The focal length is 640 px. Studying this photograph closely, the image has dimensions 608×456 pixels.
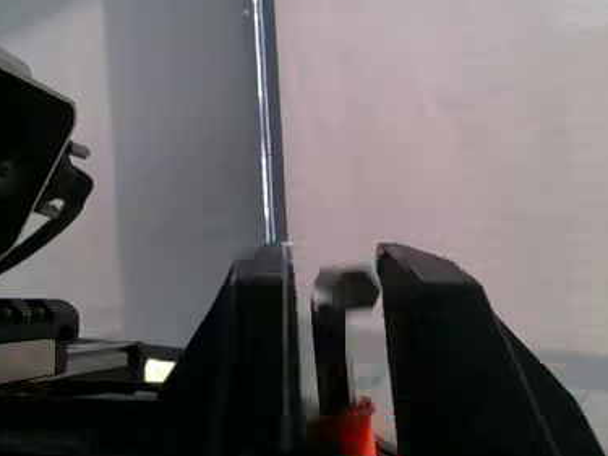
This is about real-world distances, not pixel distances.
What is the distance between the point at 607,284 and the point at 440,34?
0.342 m

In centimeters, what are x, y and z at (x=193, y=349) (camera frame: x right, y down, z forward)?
(-1.3, 1.5, 7.5)

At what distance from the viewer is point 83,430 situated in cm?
9.9

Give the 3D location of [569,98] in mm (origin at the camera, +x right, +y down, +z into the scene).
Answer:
(286, -140, 712)

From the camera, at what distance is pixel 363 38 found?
2.693 feet

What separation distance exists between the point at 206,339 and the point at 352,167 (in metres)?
0.775

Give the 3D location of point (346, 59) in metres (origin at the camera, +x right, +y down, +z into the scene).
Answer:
(0.054, -0.218, 0.835)

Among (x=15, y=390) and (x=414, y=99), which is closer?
(x=15, y=390)

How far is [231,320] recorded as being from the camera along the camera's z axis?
0.246 feet

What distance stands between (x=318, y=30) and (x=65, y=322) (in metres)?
0.774

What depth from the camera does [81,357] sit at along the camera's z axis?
0.441 feet

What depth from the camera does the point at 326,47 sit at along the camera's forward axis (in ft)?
2.773

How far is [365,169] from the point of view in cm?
83.4

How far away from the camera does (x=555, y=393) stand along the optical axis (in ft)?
0.230

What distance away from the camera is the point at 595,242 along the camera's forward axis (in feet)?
2.341

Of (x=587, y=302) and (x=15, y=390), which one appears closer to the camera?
(x=15, y=390)

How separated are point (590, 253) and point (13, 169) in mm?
698

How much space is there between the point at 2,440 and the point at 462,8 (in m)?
0.759

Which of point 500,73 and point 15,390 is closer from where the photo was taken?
point 15,390

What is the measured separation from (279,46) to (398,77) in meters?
0.176

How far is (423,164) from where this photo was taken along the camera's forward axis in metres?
0.799
